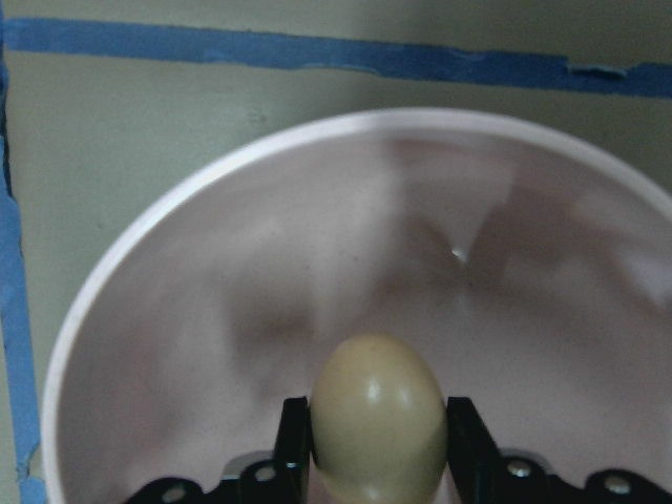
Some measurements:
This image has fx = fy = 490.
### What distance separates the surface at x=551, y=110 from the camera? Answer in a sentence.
The distance between the lens and the surface at x=551, y=110 is 15.0 centimeters.

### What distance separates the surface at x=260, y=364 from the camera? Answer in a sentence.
The distance between the lens and the surface at x=260, y=364 is 16.2 centimeters.

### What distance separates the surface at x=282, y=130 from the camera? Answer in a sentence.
The distance between the lens and the surface at x=282, y=130 is 15.1 centimeters.

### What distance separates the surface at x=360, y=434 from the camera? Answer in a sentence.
The distance between the lens and the surface at x=360, y=434 is 13.2 centimeters.

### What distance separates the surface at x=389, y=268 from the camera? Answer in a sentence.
The distance between the lens and the surface at x=389, y=268 is 15.7 centimeters.

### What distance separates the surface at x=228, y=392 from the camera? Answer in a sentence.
The distance between the lens and the surface at x=228, y=392 is 15.8 centimeters.

